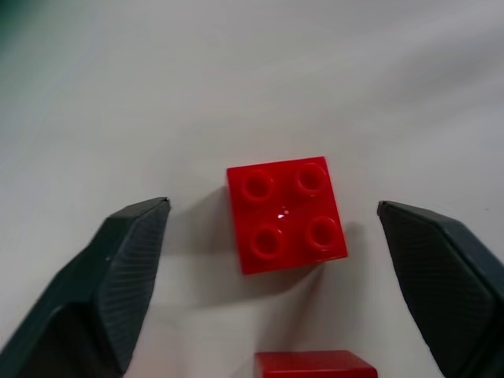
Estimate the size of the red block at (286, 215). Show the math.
Actual span ≈ 3.0 cm
Edge pixels: (278, 162), (294, 265)
Span in the image = √((294 − 278)² + (265 − 162)²) = 104 px
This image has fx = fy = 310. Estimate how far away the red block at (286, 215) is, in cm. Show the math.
Depth = focal length × actual span ÷ span in the image = 310 × 3.0 ÷ 104 = 8.9 cm
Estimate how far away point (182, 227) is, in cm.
10.4
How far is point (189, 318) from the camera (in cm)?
9.7
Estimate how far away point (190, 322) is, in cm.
9.6
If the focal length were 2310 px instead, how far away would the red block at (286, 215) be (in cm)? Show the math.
Depth = focal length × actual span ÷ span in the image = 2310 × 3.0 ÷ 104 = 66.6 cm
